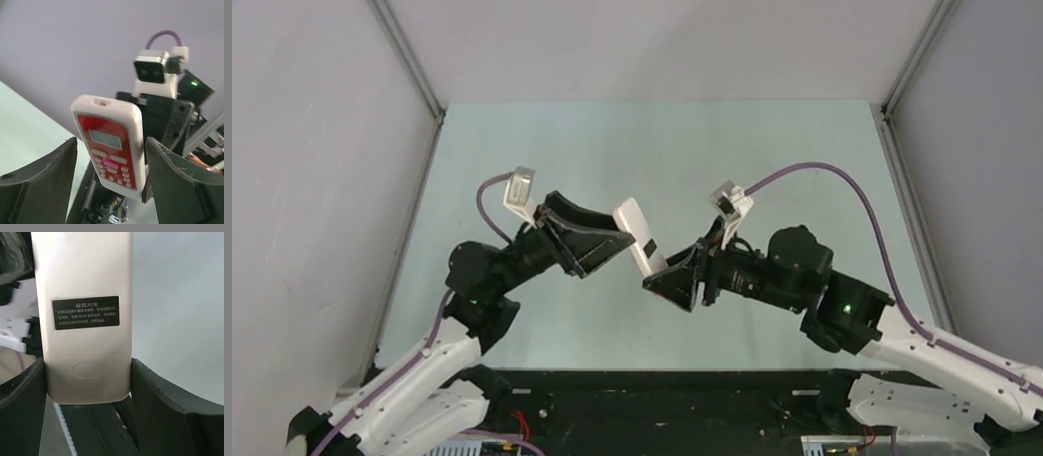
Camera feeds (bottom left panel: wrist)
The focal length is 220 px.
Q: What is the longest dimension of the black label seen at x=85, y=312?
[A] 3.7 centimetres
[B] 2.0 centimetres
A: A
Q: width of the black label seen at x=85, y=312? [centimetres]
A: 1.6 centimetres
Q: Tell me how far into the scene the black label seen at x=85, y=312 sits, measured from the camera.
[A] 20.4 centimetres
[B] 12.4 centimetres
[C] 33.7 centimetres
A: B
